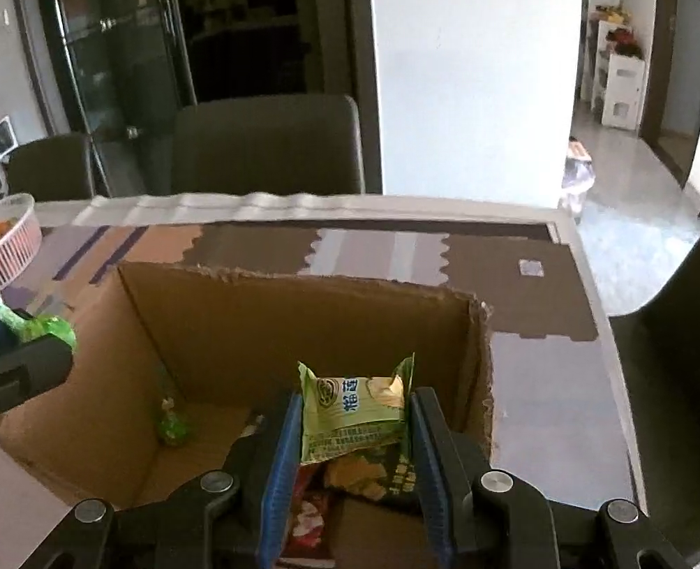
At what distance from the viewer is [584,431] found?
11.38 inches

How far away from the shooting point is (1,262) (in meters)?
0.496

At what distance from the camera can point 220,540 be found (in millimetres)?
66

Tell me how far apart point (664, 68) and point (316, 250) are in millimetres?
3303

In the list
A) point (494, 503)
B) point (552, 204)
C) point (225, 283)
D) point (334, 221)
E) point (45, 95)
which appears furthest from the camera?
point (45, 95)

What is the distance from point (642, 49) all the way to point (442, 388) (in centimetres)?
351.6

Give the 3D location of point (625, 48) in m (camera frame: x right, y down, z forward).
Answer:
(2.098, -1.806, 2.419)

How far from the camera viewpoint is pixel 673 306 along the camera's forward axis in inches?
21.83

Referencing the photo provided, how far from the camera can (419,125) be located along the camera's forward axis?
1.239 meters

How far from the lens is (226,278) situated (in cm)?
23.9

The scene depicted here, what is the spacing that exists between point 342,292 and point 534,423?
0.198 m

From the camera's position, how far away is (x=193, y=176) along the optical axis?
2.446ft

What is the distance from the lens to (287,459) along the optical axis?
9.0cm

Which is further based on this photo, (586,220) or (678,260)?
(586,220)

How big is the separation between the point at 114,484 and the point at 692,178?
2.807 metres

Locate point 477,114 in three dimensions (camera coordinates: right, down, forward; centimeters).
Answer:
(38.0, -50.9, 117.4)

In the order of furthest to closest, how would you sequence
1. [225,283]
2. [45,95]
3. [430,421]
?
1. [45,95]
2. [225,283]
3. [430,421]

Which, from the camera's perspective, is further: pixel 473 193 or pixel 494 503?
pixel 473 193

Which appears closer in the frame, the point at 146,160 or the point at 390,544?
the point at 390,544

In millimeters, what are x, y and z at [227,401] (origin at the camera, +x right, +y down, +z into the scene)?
(-97, 93, 323)

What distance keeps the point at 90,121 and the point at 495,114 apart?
1714 millimetres

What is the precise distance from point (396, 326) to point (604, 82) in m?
3.478

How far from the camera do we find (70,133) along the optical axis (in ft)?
2.400
